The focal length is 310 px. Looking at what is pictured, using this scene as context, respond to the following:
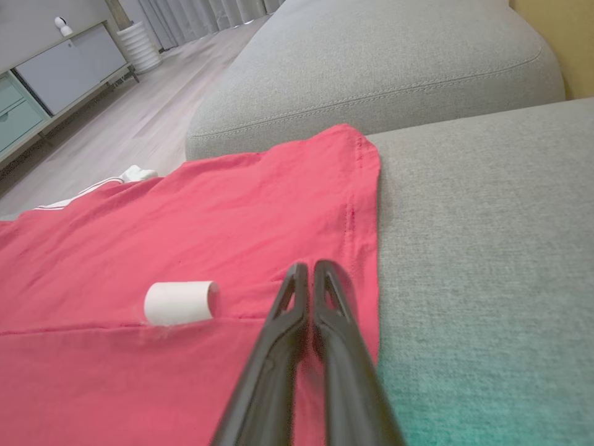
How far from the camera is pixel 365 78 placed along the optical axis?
41.0cm

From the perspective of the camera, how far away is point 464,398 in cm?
9.4

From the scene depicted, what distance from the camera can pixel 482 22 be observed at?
0.416 meters

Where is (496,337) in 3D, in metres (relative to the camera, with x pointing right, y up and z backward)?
(0.073, -0.042, -0.105)

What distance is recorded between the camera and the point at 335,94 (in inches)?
16.42

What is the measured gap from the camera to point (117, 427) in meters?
0.117

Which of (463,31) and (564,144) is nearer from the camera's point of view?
(564,144)

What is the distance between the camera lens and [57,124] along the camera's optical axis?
211.3 cm

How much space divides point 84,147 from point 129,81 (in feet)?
4.697

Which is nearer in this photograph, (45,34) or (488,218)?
(488,218)

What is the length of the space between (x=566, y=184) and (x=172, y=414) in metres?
0.213

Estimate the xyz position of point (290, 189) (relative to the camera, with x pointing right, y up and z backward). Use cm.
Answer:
(-0.4, 2.2, -20.8)

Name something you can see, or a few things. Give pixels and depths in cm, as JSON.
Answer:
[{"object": "label", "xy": [179, 302], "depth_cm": 14.4}]

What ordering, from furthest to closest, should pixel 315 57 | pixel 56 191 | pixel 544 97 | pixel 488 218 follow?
1. pixel 56 191
2. pixel 315 57
3. pixel 544 97
4. pixel 488 218

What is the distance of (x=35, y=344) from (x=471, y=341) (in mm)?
218

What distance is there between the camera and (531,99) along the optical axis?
0.360m

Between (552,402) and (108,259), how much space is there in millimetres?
243

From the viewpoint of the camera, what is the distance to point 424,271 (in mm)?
134
